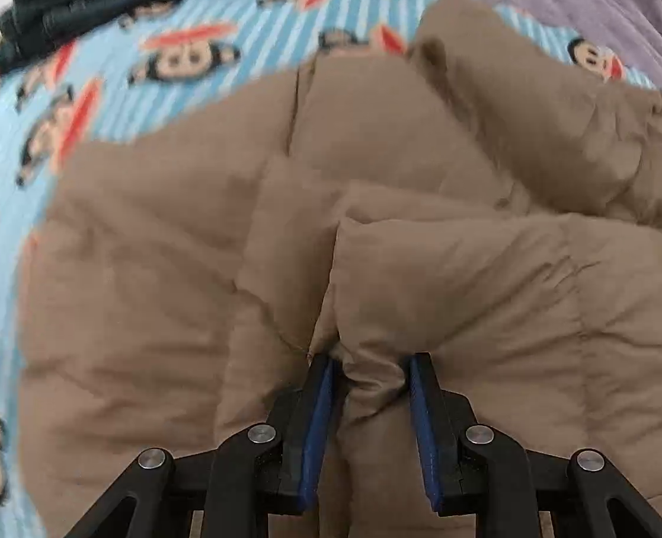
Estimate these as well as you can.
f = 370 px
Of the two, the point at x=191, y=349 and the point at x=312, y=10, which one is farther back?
The point at x=312, y=10 is the farther one.
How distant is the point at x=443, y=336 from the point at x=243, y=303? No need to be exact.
roughly 6 cm
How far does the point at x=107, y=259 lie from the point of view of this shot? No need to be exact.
The point at x=107, y=259 sits about 11 cm away.
